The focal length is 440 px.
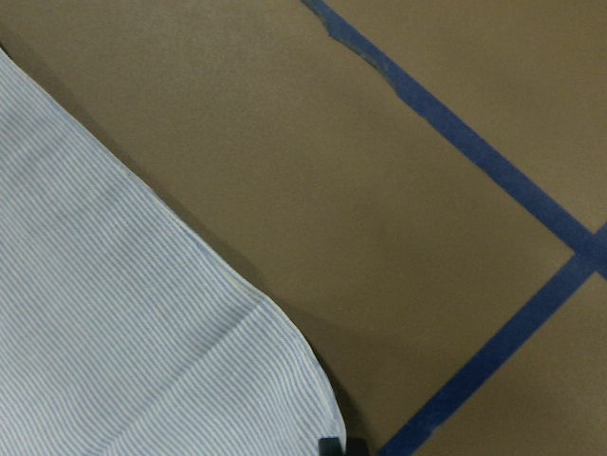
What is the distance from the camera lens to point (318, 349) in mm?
188

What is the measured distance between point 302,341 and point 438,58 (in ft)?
0.442

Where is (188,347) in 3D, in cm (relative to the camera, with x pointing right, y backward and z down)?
(-5.2, -19.4, 5.3)

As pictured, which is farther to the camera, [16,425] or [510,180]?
[16,425]

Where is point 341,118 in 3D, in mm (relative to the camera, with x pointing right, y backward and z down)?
(16, -193, -48)

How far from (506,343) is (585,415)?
0.129ft

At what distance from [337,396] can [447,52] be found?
15.4cm

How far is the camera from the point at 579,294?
0.571 feet

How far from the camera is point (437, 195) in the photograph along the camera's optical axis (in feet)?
0.607

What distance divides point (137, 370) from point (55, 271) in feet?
0.204

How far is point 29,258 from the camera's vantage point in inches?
8.27

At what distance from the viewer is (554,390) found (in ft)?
0.567

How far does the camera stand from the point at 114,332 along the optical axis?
200 millimetres

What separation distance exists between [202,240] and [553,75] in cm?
16.6

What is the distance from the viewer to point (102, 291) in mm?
203

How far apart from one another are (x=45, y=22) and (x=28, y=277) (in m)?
0.128

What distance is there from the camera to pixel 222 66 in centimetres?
20.4

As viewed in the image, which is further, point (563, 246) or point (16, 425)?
point (16, 425)

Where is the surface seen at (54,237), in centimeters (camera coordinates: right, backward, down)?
(-11.9, -20.8, 0.5)

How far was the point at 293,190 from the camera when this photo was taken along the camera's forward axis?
0.194 metres
